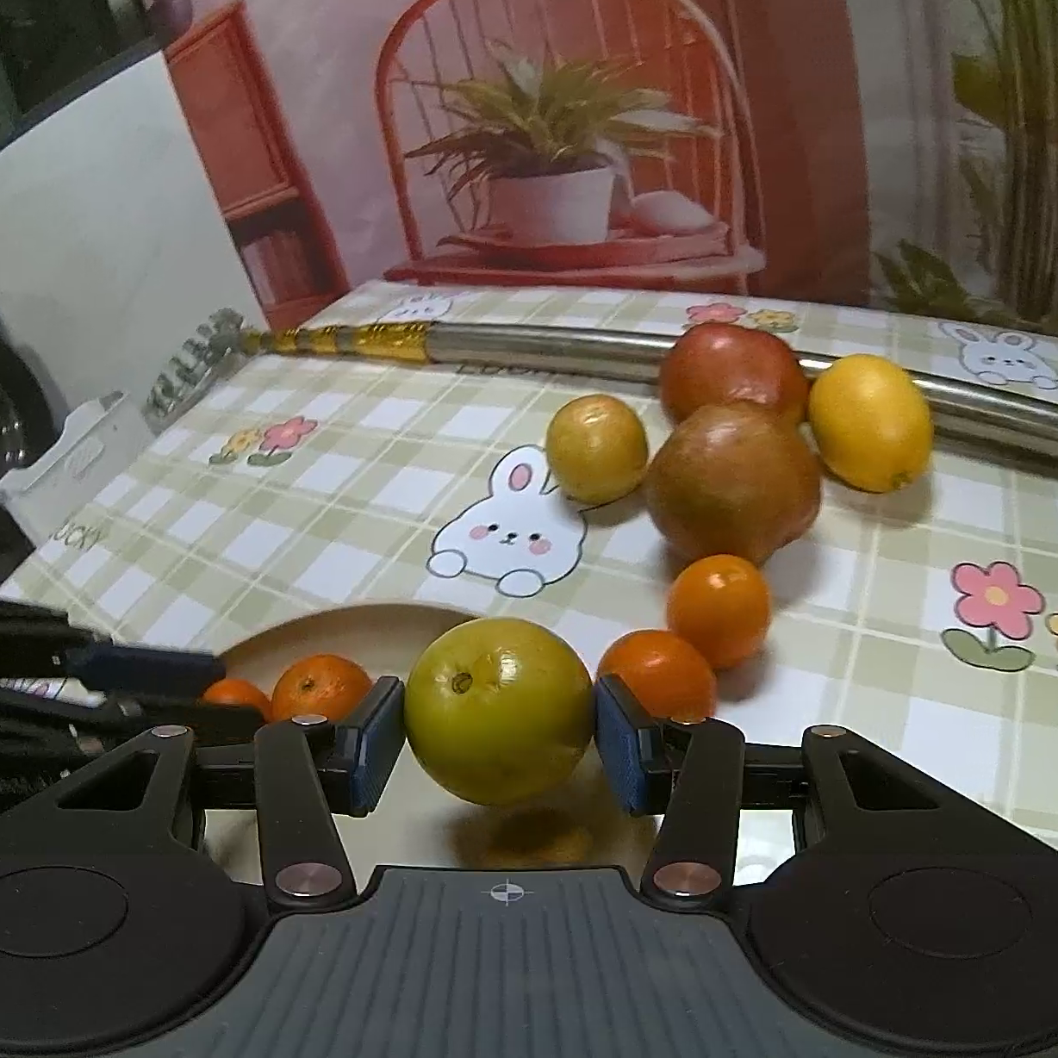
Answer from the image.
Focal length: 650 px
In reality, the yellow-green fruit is 1.5 in wide.
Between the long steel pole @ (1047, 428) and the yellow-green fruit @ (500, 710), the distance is 11.4 in.
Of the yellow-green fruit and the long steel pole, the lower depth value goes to the yellow-green fruit.
